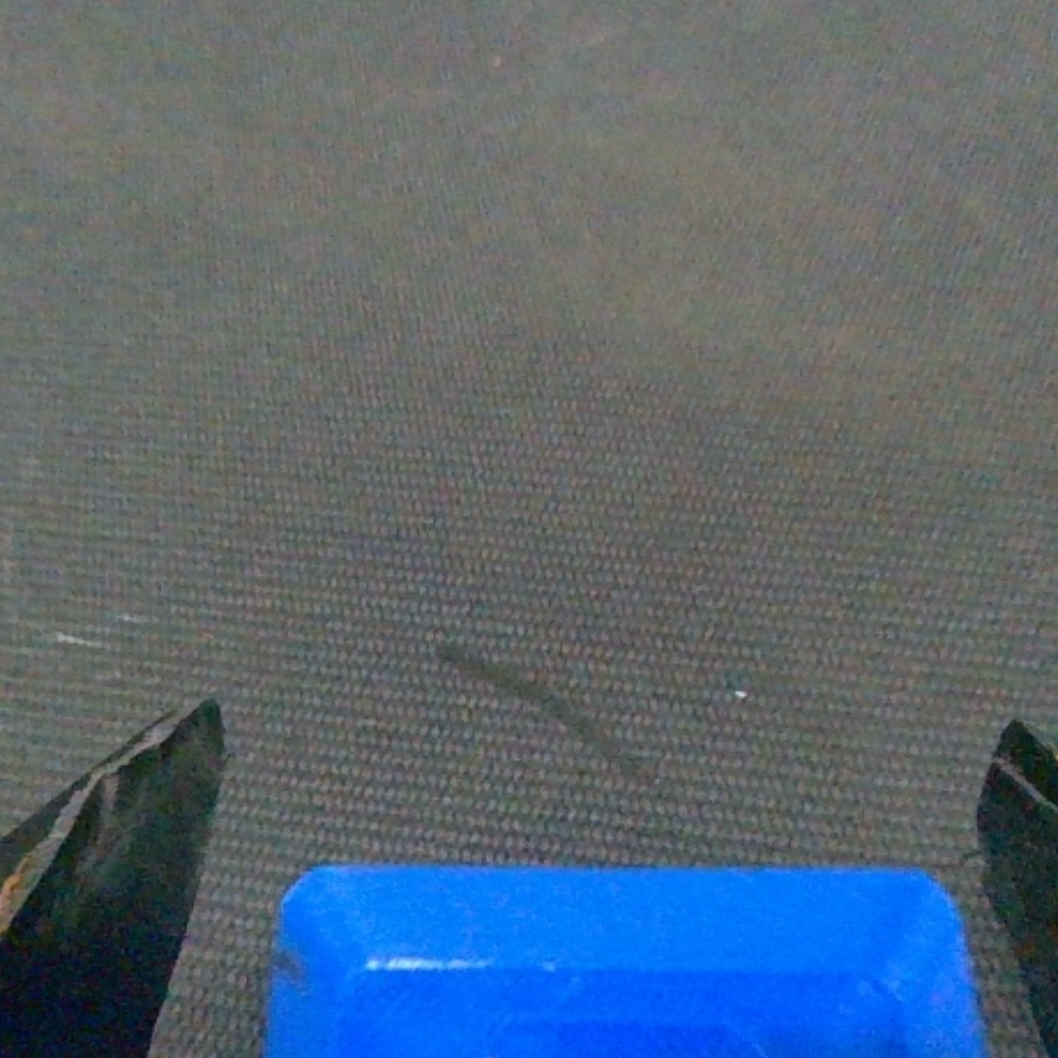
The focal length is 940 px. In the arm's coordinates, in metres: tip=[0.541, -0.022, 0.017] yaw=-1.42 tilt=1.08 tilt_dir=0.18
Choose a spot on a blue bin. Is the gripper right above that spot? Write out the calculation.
Blue bin: at (406, 971)
Spot straight below the gripper: (608, 830)
Error right in the image ≈ -0.017 m
Error up in the image ≈ -0.023 m
Image right, in the arm's axes = (cos(yaw), sin(yaw)) = (cos(-1.42), sin(-1.42)) = (0.150, -0.989)
Image up, in the arm's axes = (-sin(yaw), cos(yaw)) = (0.989, 0.150)
Move = error right × image right + error up × image up = -0.017 × (0.150, -0.989) + (-0.023) × (0.989, 0.150) = (-0.025, 0.013) m
Goal = tip + move = (0.541, -0.022) + (-0.025, 0.013) = (0.516, -0.009) m
Distance to move = √((-0.025)² + 0.013²) = 0.028 m
Lined up (within 0.02 m)? 0.028 ≥ 0.02, so no
